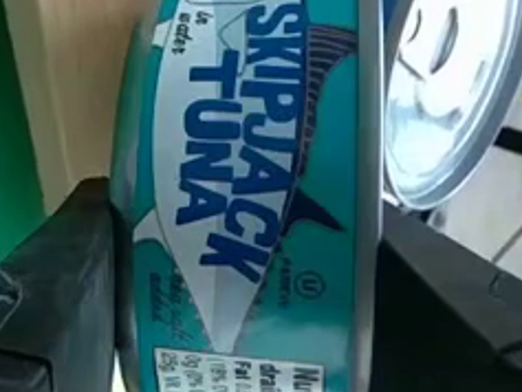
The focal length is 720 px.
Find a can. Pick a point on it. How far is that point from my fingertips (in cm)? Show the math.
Where the fingertips would meet: pixel (237, 218), depth ≈ 10.9 cm
Can: pixel (247, 137), depth ≈ 8.9 cm
Ahead = object depth − fingertip depth = 8.9 − 10.9 = -2.0 cm
Right of the fingertips ≈ -0.1 cm
Down from the fingertips ≈ -1.3 cm
Straight-line distance = √(ahead² + right² + down²) = √((-2.0)² + (-0.1)² + (-1.3)²) = 2.4 cm
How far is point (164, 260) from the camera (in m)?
0.090
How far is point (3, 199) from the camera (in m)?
0.192
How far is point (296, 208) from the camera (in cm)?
8.6
